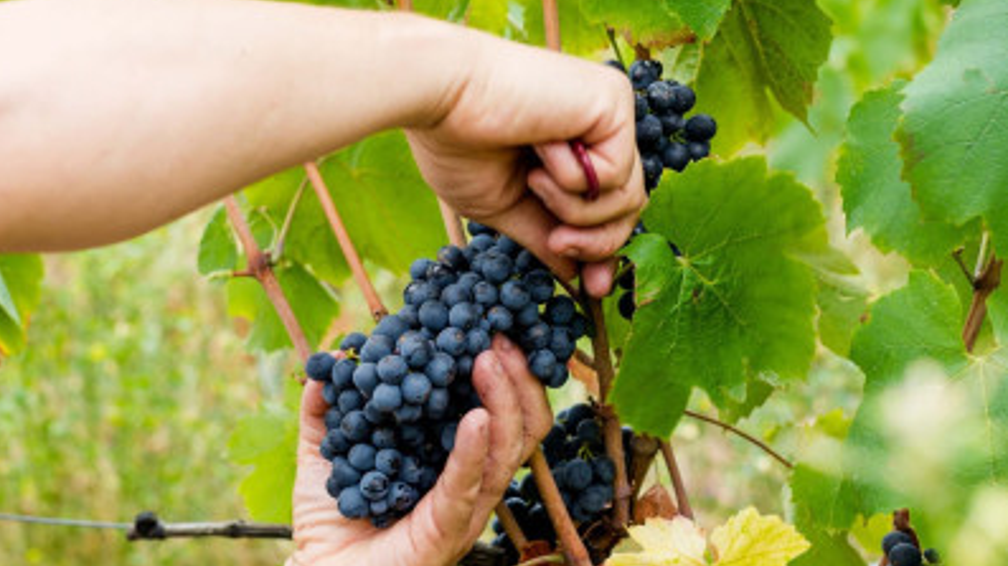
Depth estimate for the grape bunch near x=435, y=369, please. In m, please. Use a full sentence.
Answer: Looking through the camera, the grape bunch near x=435, y=369 is about 0.827 m away.
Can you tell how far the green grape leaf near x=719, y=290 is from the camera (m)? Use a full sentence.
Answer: From where the picture was taken, the green grape leaf near x=719, y=290 is about 0.865 m away.
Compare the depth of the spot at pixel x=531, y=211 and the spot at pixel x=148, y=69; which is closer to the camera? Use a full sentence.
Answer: Between the spot at pixel x=531, y=211 and the spot at pixel x=148, y=69, the lens is nearest to the spot at pixel x=148, y=69.
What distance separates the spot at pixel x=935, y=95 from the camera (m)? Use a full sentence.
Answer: In this image, the depth of the spot at pixel x=935, y=95 is roughly 0.797 m.
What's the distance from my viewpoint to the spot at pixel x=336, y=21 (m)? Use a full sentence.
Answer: The estimated depth of the spot at pixel x=336, y=21 from the camera is 0.743 m.
